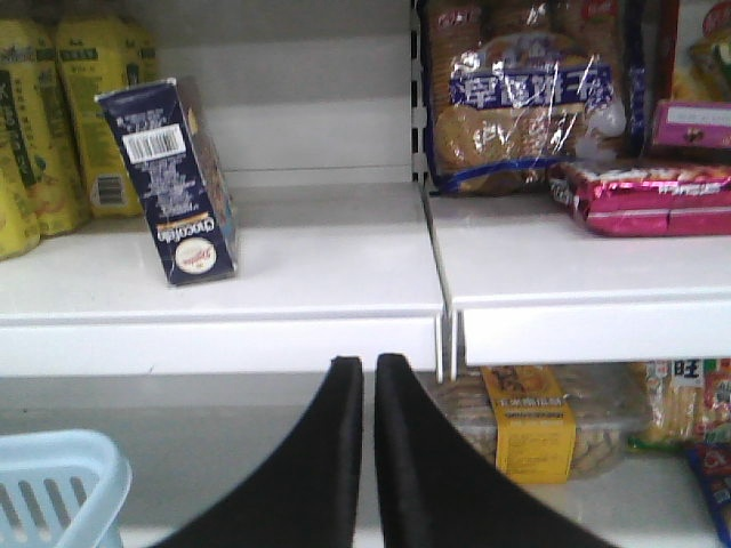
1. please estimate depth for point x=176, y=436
27.6 inches.
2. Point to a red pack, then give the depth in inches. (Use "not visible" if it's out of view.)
x=640, y=194, 14.1 inches
